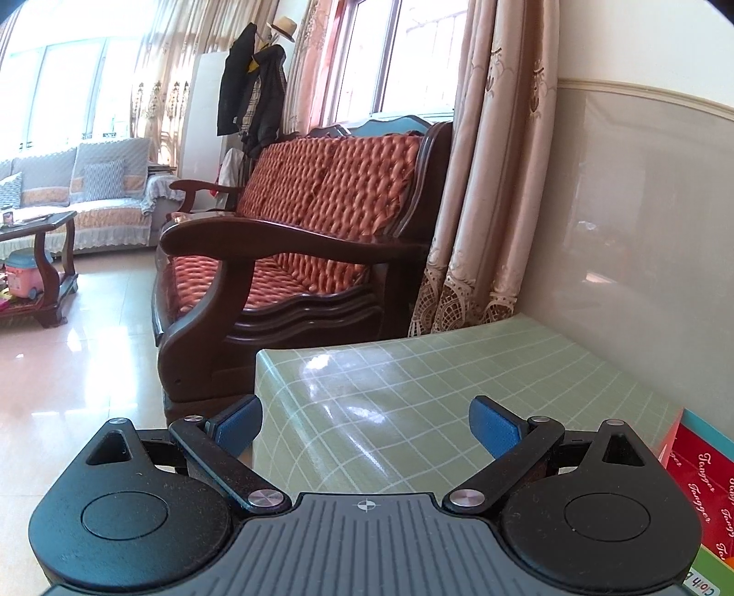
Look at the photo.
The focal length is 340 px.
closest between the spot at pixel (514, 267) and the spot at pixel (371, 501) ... spot at pixel (371, 501)
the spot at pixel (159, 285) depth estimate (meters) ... 0.73
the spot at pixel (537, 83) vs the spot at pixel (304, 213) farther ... spot at pixel (304, 213)
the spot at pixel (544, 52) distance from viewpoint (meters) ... 0.47
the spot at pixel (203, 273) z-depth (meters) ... 0.79
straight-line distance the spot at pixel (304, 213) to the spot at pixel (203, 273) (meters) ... 0.47
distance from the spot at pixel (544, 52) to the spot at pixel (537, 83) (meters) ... 0.08
